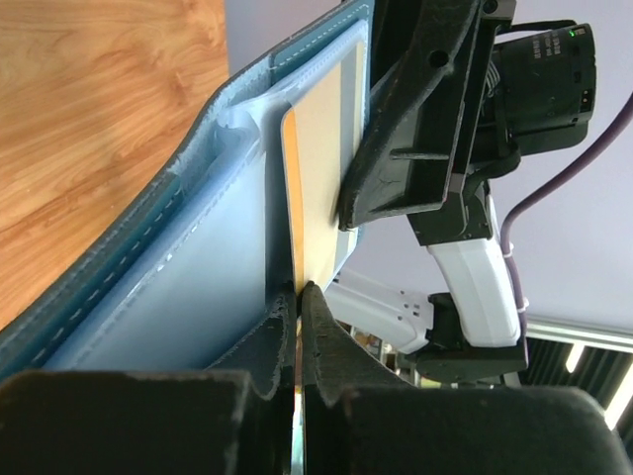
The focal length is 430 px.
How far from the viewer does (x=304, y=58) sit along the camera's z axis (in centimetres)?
10.2

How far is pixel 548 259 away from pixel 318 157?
2.419 ft

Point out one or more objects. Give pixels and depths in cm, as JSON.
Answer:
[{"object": "pale blue pocket", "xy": [174, 287], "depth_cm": 8.0}]

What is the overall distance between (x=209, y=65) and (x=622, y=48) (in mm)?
552

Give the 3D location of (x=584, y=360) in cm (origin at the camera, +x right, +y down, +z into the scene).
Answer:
(228.3, 105.3, 367.8)

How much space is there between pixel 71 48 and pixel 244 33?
358 mm

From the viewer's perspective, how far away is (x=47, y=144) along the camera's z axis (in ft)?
1.065

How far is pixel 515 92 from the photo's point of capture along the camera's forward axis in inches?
9.92

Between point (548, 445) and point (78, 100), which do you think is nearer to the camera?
point (548, 445)

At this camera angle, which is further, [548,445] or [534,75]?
[534,75]

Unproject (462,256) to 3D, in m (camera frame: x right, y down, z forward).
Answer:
(0.125, 0.017, 0.371)

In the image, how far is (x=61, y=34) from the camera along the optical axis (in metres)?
0.325

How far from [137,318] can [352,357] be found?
4.1cm

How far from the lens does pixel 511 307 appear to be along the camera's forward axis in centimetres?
42.0

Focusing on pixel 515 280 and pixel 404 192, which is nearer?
pixel 404 192

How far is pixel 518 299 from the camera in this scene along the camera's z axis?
1.420 feet

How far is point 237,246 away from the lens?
0.095 metres

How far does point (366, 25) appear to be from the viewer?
124 mm
